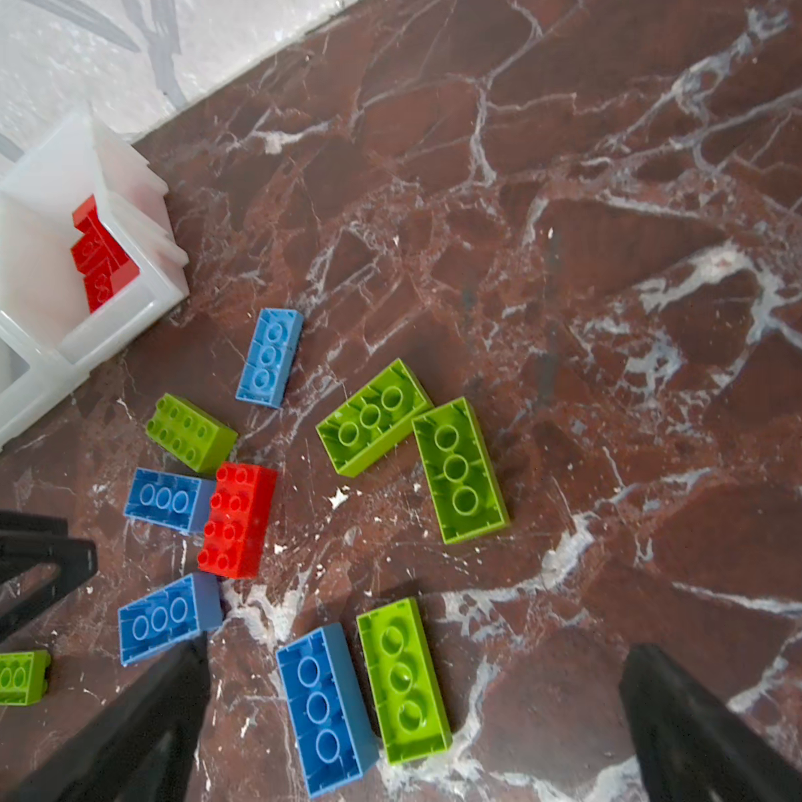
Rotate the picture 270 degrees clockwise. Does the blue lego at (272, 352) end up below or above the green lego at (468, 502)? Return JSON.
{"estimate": "below"}

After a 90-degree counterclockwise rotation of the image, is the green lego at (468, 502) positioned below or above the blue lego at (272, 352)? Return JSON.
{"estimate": "above"}

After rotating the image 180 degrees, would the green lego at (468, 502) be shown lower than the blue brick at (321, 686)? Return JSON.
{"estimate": "yes"}

